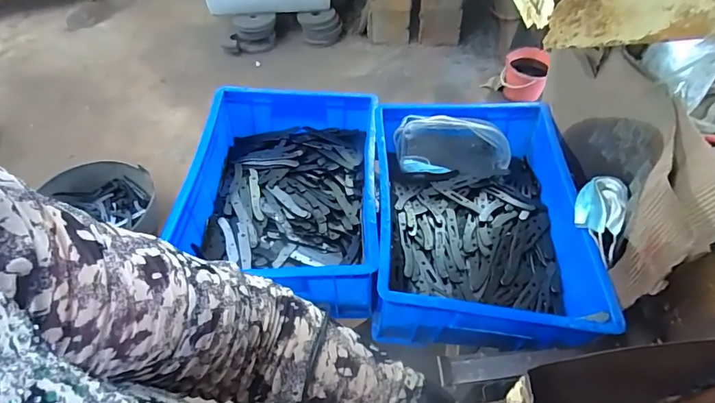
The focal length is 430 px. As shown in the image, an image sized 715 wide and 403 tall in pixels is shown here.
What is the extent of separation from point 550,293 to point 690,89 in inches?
12.60

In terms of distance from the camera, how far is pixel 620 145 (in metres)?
0.564

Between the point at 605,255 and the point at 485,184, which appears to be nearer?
the point at 605,255

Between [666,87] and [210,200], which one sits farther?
[210,200]

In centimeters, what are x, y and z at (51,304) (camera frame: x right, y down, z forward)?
(-13.6, 4.6, 19.0)

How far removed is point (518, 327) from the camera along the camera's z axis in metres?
0.535

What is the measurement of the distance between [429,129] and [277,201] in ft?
0.999

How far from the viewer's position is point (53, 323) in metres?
0.190

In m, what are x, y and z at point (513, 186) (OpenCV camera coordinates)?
(0.276, -0.026, 0.759)

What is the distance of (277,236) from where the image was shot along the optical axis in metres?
0.707

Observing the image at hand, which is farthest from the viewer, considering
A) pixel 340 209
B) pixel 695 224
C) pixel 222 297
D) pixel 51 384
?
pixel 340 209

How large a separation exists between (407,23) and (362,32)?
0.271 metres

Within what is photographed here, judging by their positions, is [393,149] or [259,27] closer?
[393,149]

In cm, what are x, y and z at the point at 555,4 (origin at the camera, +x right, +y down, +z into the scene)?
(17.6, -17.5, 38.0)

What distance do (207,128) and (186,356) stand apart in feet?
1.734

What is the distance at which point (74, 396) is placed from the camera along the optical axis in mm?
175

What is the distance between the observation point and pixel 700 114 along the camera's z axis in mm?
498

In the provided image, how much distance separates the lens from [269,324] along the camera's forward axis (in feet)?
0.978

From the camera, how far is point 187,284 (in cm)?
25.5

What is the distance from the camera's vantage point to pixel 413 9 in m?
2.150

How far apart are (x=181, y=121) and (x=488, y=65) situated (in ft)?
4.873

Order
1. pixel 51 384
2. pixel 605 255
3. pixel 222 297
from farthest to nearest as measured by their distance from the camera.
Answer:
1. pixel 605 255
2. pixel 222 297
3. pixel 51 384

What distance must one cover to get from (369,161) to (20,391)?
569mm
